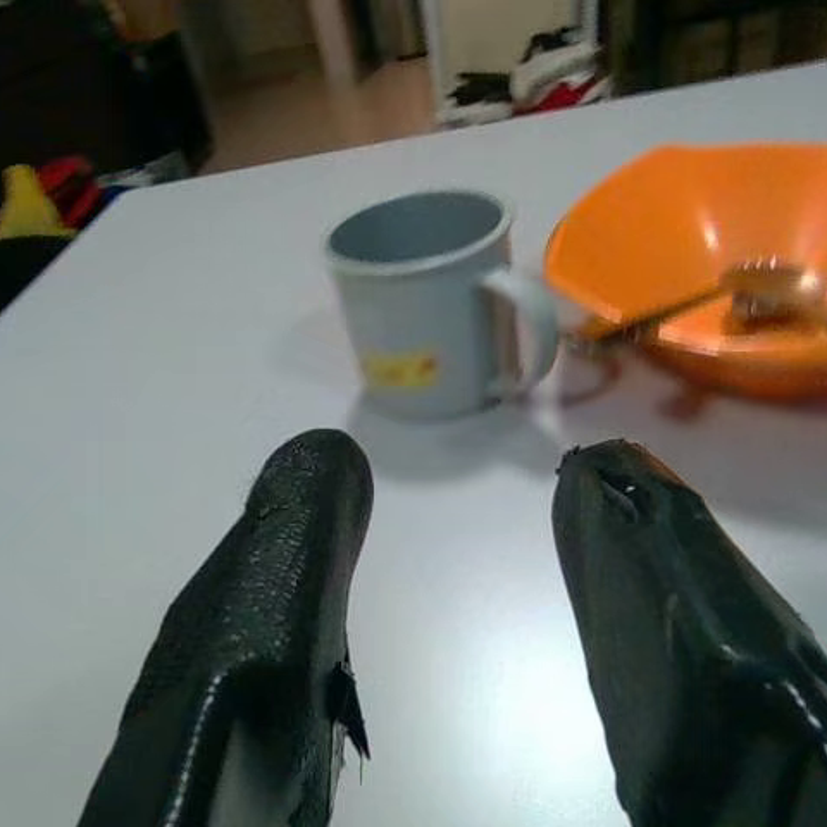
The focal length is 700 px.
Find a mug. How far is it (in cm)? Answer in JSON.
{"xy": [426, 297], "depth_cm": 27.6}
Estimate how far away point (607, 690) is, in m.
0.082
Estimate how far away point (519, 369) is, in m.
0.322
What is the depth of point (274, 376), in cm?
37.9
